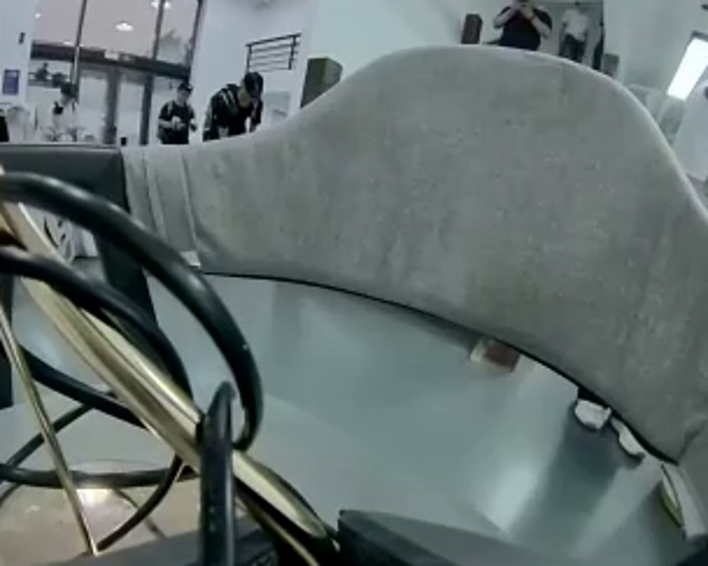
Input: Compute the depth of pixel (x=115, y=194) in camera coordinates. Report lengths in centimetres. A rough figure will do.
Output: Around 24 cm
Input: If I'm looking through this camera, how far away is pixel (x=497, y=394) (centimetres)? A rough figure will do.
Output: Around 129 cm
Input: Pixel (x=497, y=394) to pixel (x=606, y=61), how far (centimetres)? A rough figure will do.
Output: Around 321 cm
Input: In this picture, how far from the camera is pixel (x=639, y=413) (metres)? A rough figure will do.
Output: Around 0.20 m
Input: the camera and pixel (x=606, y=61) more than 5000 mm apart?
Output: No
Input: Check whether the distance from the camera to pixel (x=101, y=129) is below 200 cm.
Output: No
